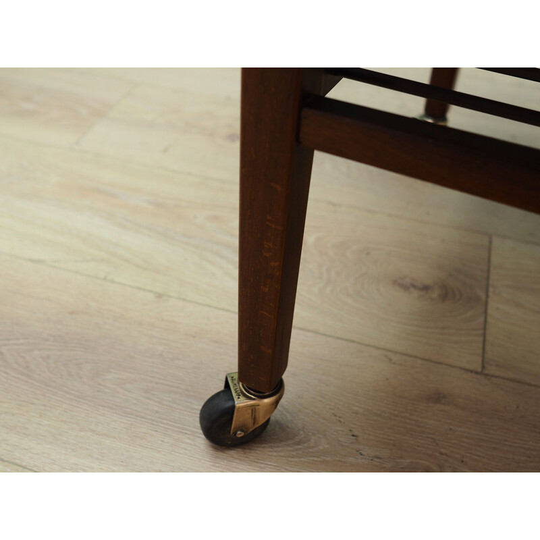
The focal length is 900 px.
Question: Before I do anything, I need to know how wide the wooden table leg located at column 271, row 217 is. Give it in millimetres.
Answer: 36 mm.

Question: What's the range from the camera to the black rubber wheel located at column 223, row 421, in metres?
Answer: 0.637 m.

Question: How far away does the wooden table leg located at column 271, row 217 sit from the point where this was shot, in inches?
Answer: 20.7 in.

